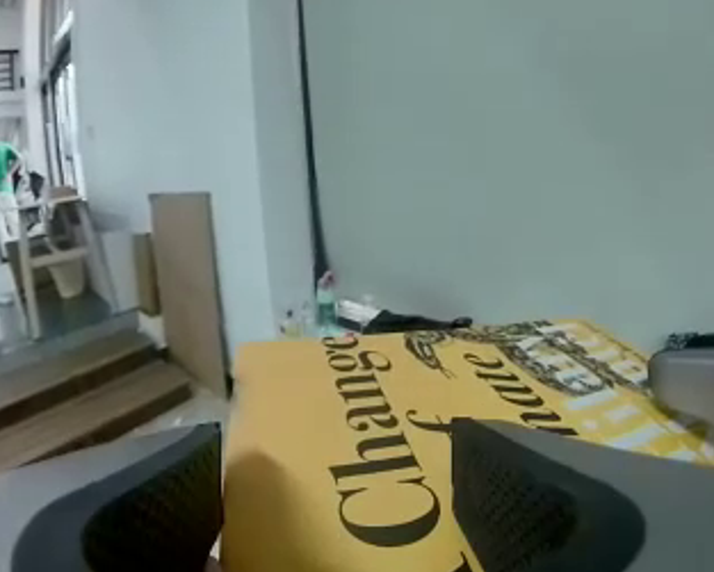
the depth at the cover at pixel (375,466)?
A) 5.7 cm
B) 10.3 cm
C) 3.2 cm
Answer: B)
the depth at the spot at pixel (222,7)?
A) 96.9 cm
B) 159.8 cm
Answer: A)
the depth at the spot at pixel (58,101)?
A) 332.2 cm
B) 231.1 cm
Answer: A)
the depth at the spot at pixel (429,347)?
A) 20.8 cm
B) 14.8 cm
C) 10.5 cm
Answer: B)
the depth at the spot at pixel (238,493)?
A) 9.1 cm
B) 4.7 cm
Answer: A)
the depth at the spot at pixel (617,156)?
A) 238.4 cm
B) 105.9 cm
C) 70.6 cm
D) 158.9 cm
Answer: C)
